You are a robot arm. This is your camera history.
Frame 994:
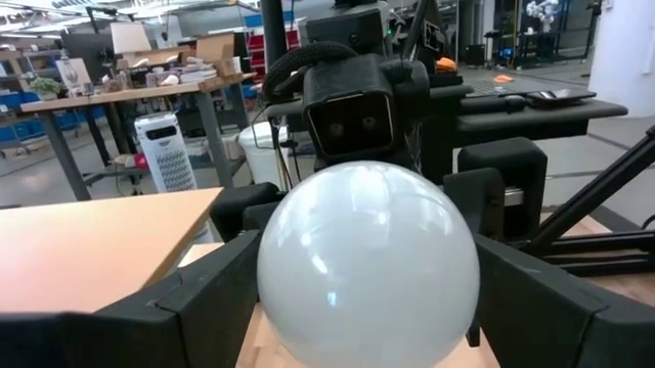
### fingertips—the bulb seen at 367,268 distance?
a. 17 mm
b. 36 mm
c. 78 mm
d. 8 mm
b.

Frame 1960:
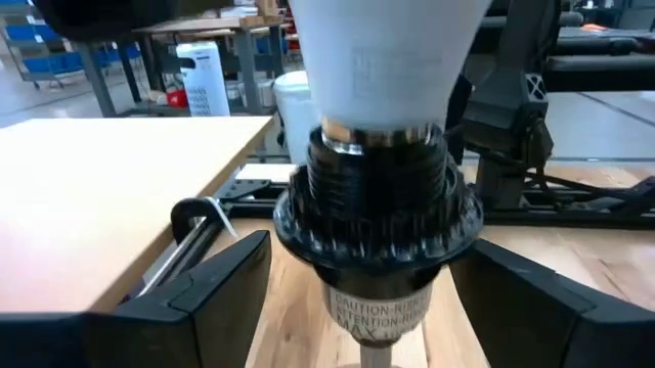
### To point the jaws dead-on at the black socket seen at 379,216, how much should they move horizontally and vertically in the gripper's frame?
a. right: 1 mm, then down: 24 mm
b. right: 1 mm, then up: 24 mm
b.

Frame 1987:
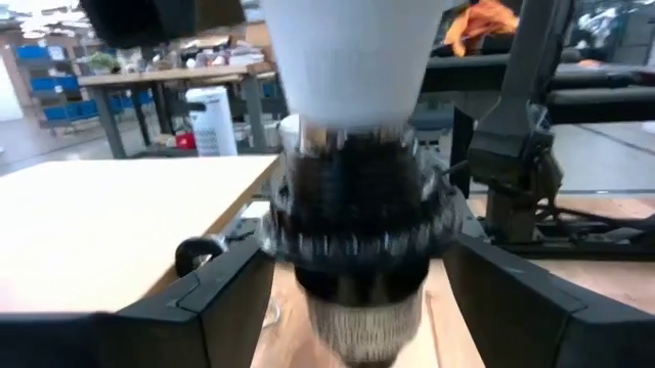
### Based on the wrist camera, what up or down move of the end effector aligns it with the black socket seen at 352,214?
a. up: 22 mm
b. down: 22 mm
a.

